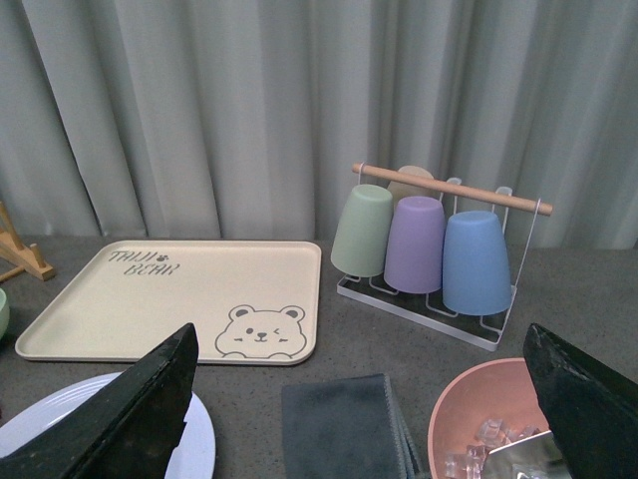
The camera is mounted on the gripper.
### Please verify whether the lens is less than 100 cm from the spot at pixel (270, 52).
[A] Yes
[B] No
[A] Yes

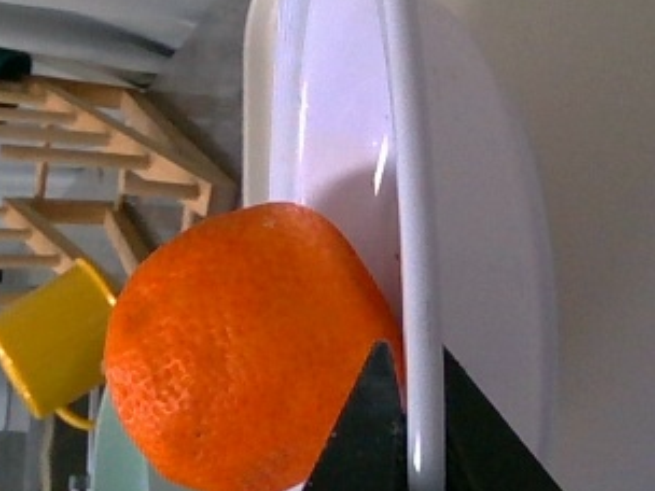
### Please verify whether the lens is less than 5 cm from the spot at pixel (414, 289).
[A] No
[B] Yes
[A] No

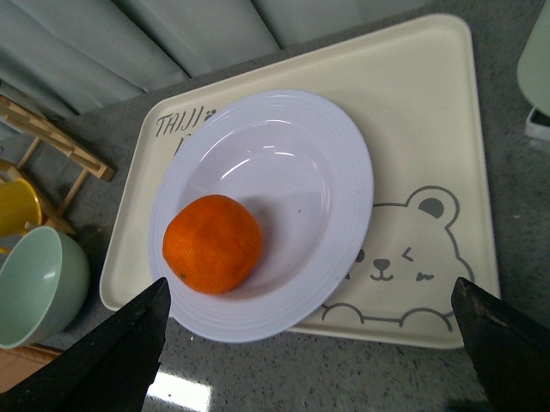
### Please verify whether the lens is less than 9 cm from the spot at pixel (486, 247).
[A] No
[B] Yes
[A] No

